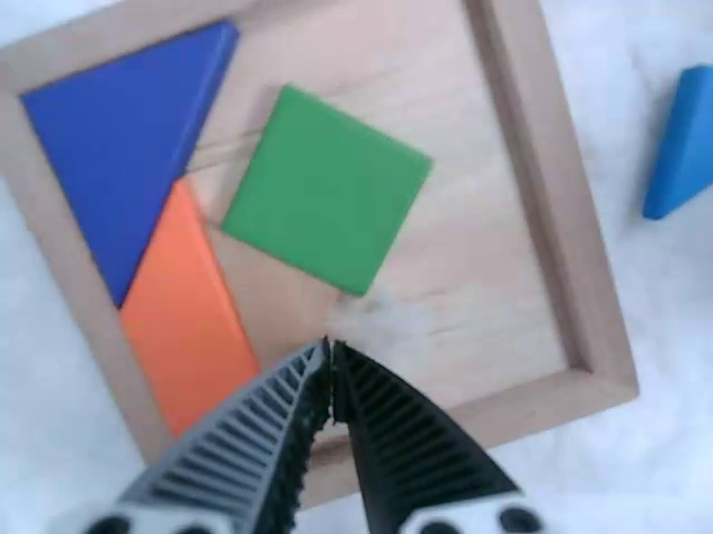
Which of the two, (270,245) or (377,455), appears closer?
(377,455)

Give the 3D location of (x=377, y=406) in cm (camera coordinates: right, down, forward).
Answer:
(0.4, 3.0, 10.9)

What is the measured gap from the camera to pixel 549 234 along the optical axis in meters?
0.123

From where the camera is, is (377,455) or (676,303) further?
(676,303)

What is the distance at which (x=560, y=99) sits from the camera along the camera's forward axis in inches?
4.47

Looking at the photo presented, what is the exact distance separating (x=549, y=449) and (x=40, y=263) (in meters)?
0.145

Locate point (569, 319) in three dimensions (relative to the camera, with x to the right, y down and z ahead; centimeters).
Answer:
(5.4, 1.3, 13.0)

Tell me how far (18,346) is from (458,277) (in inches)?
4.55

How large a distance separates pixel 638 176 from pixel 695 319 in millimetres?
43

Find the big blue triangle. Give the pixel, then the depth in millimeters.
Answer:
(123,133), 112 millimeters

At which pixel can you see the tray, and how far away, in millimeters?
[537, 165], 117 millimeters

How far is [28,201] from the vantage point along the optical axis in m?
0.118

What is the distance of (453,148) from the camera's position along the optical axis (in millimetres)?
120

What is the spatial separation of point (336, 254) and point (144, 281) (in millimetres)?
47

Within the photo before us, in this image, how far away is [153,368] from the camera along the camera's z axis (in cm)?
12.9

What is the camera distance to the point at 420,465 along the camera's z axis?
92mm

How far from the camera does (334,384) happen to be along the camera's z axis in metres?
0.123

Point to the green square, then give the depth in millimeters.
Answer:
(326, 188), 117 millimeters

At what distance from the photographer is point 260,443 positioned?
0.094m
